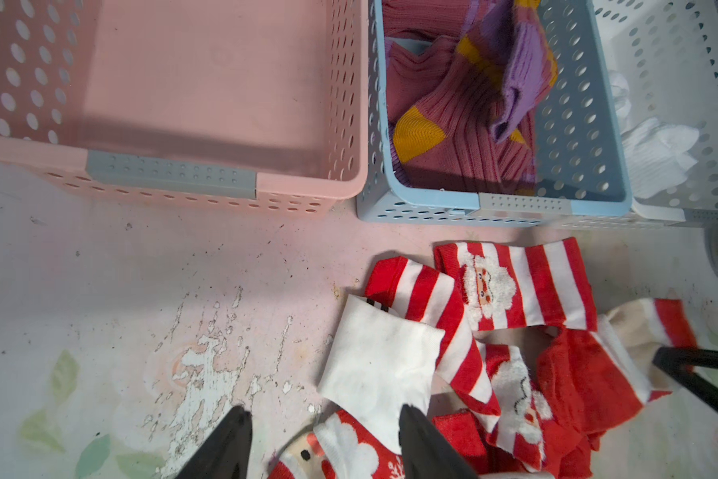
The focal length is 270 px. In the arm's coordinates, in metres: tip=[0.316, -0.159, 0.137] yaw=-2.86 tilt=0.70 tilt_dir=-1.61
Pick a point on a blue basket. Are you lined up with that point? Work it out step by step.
Blue basket: at (583, 185)
Where the gripper would land if lowered straight down: (287, 353)
Gap right in the picture ≈ 0.251 m
Gap up in the picture ≈ 0.133 m
Picture right, in the arm's axes = (cos(yaw), sin(yaw)) = (cos(-2.86), sin(-2.86)) = (-0.961, -0.278)
Picture up, in the arm's axes = (-sin(yaw), cos(yaw)) = (0.278, -0.961)
Move = gap right × picture right + gap up × picture up = 0.251 × (-0.961, -0.278) + 0.133 × (0.278, -0.961) = (-0.204, -0.198) m
New position = tip + move = (0.316, -0.159) + (-0.204, -0.198) = (0.112, -0.357) m
Length of the move = √((-0.204)² + (-0.198)²) = 0.284 m
Lined up (within 0.02 m)? 0.284 ≥ 0.02, so no
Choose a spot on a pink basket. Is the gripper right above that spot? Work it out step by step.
Pink basket: at (179, 84)
Where the gripper would land if lowered straight down: (287, 353)
Gap right in the picture ≈ -0.096 m
Gap up in the picture ≈ 0.210 m
Picture right, in the arm's axes = (cos(yaw), sin(yaw)) = (cos(-2.86), sin(-2.86)) = (-0.961, -0.278)
Picture up, in the arm's axes = (-sin(yaw), cos(yaw)) = (0.278, -0.961)
Move = gap right × picture right + gap up × picture up = -0.096 × (-0.961, -0.278) + 0.210 × (0.278, -0.961) = (0.151, -0.175) m
New position = tip + move = (0.316, -0.159) + (0.151, -0.175) = (0.467, -0.334) m
Length of the move = √(0.151² + (-0.175)²) = 0.231 m
Lined up (within 0.02 m)? 0.231 ≥ 0.02, so no
